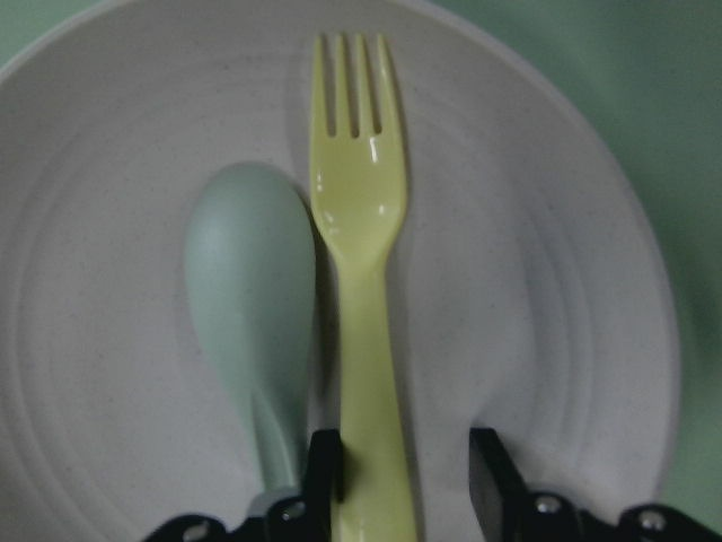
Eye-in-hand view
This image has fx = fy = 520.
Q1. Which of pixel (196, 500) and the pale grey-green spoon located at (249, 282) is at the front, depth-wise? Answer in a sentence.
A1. Of the pale grey-green spoon located at (249, 282) and pixel (196, 500), the one nearer the lens is the pale grey-green spoon located at (249, 282).

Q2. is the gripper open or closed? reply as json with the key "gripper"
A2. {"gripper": "open"}

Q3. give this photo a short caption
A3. utensils on a round dish

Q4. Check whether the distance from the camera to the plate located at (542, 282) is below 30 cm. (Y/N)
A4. Y

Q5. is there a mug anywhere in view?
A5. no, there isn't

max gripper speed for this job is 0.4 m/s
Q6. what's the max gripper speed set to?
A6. 0.4 m/s

